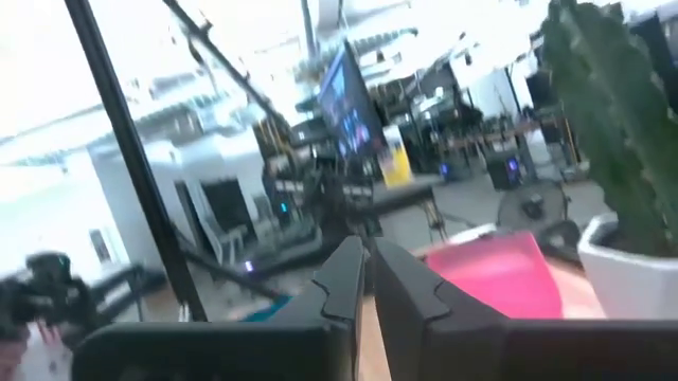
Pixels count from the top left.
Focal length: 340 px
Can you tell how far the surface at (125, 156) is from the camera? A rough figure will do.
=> 0.7 m
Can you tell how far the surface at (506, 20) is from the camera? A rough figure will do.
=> 4.7 m
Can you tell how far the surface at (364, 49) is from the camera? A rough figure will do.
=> 4.9 m
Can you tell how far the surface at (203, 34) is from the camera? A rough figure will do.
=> 2.4 m
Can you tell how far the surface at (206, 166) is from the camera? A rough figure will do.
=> 4.8 m
